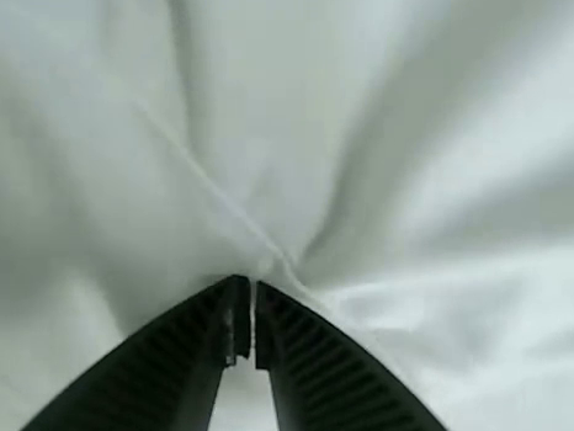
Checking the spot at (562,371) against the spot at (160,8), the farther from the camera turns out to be the spot at (562,371).
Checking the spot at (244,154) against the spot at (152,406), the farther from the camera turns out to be the spot at (244,154).
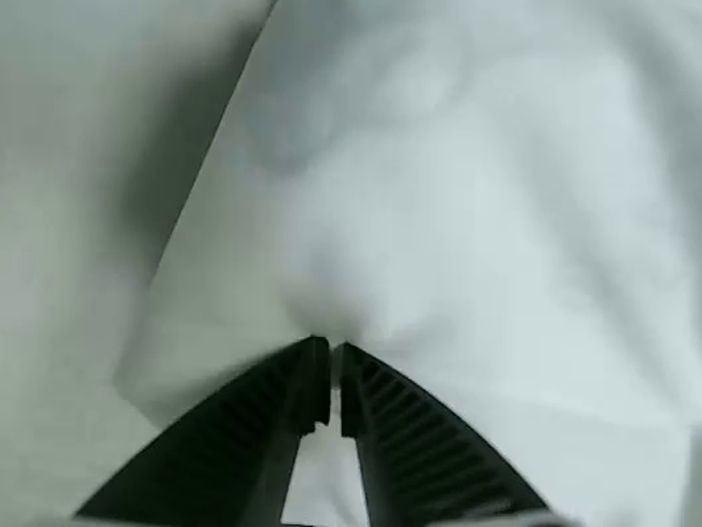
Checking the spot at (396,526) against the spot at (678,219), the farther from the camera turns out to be the spot at (678,219).
